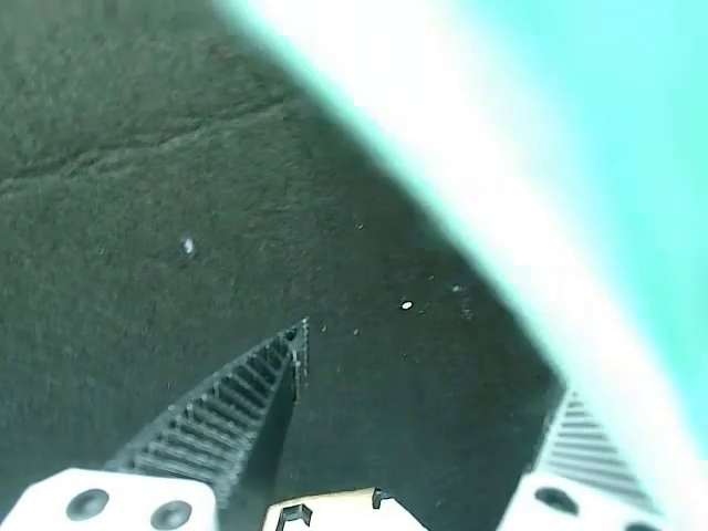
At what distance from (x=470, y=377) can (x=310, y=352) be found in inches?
3.33

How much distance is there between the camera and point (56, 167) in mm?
239

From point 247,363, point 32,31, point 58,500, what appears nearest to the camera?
point 58,500

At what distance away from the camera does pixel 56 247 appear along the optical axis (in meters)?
0.25

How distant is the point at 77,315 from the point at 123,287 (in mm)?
29

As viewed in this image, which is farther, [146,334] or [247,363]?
[146,334]

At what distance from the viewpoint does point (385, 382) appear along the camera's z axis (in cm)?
26.3

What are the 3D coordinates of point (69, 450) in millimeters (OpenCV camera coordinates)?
(-150, 105, 275)

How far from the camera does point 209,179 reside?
0.24 m

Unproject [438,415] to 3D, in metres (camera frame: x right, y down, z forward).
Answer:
(0.051, 0.084, 0.269)

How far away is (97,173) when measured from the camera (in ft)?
0.79

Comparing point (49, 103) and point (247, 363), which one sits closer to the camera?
point (247, 363)

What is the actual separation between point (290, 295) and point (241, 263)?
2.9 centimetres

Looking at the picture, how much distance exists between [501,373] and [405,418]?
56mm

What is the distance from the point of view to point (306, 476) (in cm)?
27.8

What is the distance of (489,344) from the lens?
258 mm

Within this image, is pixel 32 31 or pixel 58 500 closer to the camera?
pixel 58 500

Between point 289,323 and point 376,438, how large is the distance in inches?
3.17

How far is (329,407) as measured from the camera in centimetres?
26.8

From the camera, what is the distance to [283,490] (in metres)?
0.28

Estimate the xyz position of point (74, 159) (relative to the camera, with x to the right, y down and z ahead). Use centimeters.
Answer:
(-12.7, -4.6, 23.8)

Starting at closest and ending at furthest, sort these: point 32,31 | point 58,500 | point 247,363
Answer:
point 58,500 → point 247,363 → point 32,31

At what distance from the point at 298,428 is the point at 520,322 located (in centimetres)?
12.9
